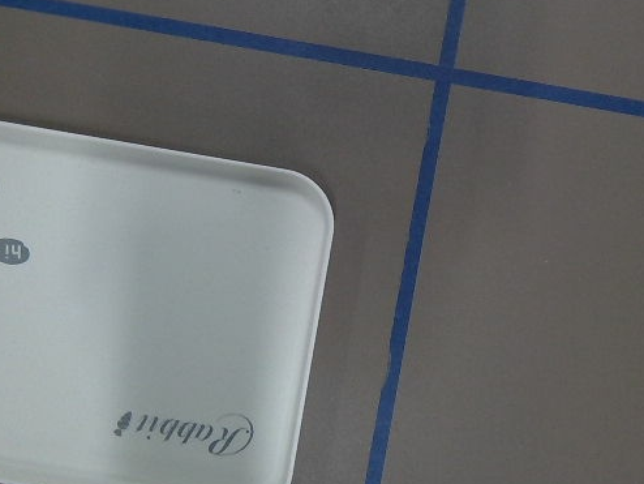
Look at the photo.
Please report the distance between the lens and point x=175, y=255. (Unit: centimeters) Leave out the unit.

39.0

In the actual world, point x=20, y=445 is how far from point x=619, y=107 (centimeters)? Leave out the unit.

44.5

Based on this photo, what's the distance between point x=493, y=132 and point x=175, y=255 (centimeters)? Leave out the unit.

22.0

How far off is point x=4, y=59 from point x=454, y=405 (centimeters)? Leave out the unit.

36.7

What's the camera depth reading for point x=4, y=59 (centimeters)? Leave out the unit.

39.8

